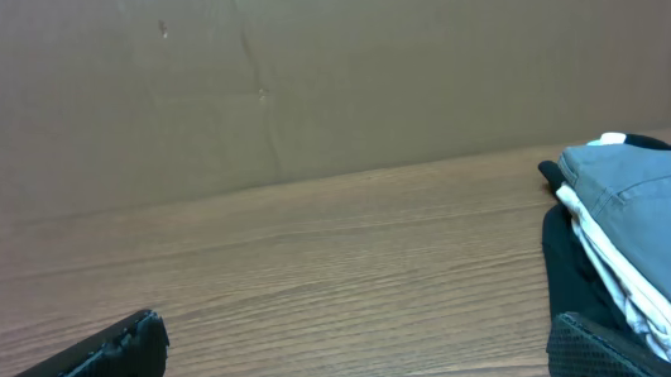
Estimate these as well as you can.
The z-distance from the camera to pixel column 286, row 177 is 26in.
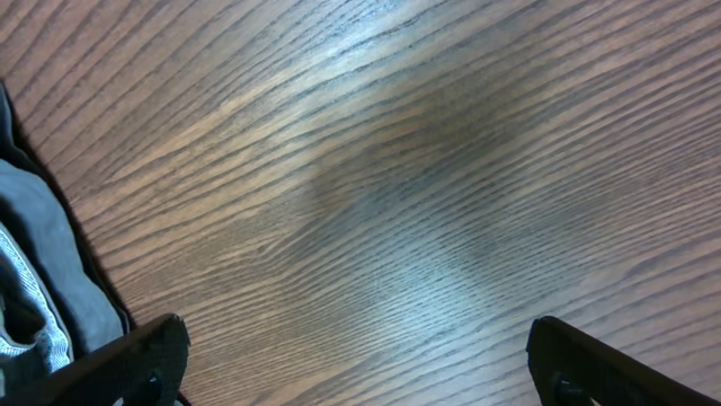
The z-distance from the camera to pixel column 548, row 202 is 7in.
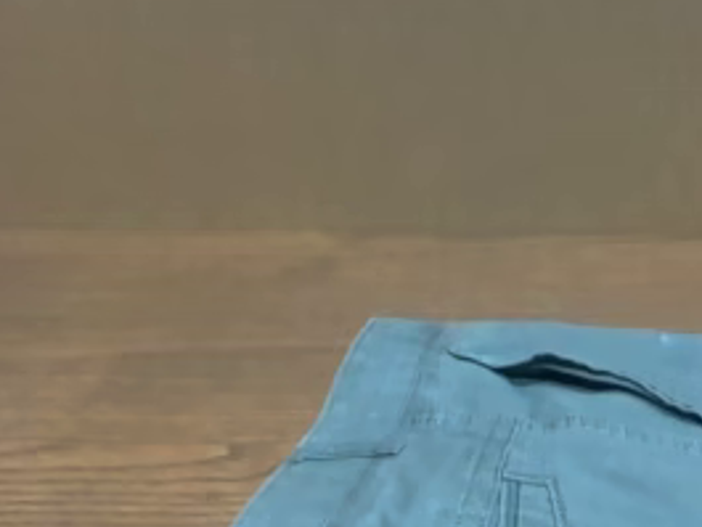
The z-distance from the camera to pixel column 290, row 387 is 18in.
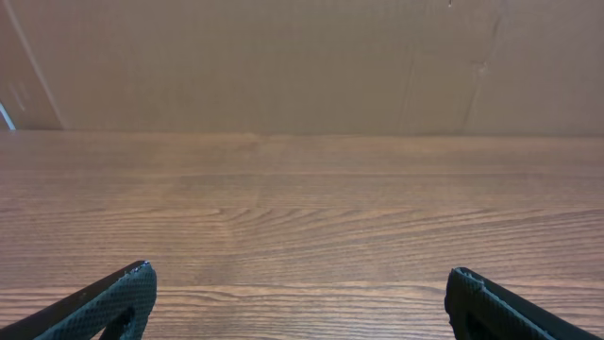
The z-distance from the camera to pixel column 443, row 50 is 22in.
